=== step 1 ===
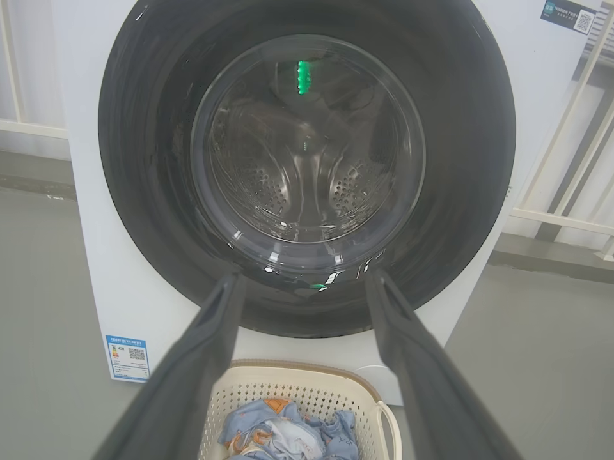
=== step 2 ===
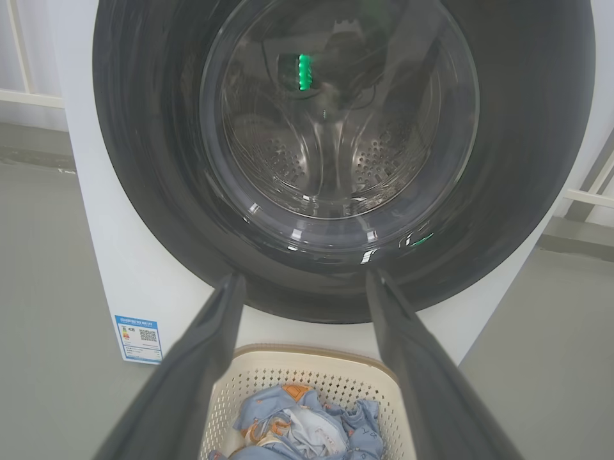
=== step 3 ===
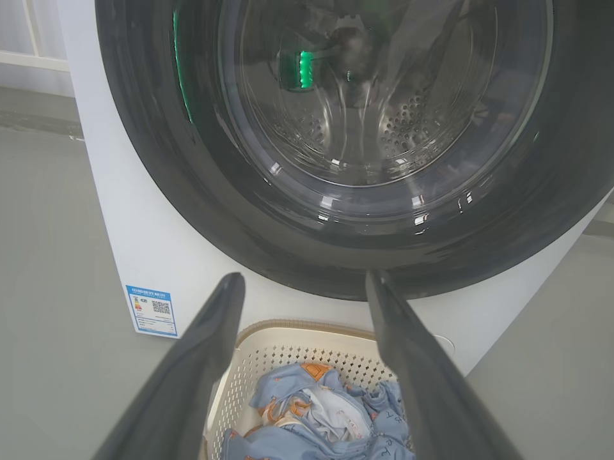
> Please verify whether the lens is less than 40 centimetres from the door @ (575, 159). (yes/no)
yes
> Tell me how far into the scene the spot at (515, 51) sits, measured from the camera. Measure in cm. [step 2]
26
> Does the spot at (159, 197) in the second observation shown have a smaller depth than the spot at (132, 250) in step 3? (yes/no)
yes
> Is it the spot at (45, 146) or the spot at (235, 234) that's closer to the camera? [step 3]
spot at (235, 234)
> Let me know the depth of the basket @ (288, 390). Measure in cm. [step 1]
53
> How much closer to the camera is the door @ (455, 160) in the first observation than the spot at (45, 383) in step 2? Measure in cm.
16
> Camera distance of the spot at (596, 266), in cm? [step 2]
111
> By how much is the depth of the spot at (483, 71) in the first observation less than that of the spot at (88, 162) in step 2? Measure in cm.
5
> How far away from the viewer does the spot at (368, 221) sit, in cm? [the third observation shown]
37
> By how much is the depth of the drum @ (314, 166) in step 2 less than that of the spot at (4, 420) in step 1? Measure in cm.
10
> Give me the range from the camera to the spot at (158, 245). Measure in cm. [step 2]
41
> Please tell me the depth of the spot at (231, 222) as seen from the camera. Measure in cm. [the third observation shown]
35
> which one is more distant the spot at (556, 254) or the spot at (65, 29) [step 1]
spot at (556, 254)
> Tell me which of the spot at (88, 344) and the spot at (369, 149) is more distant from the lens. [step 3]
spot at (88, 344)
